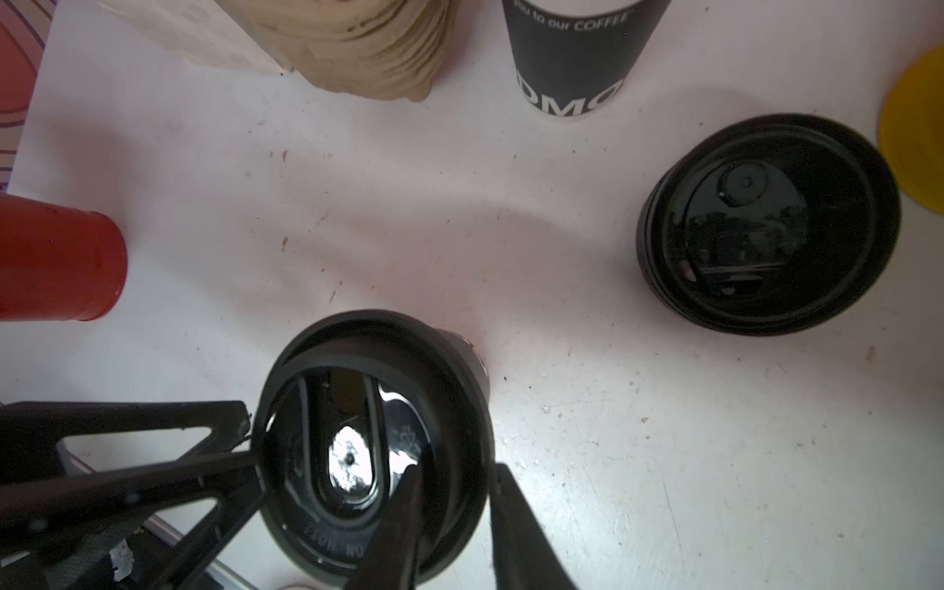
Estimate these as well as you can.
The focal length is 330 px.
the black lid located at (352, 443) side relative to gripper (left/right) = left
fingers to the black lid located at (352, 443) forward along the gripper's axis = 1.3 centimeters
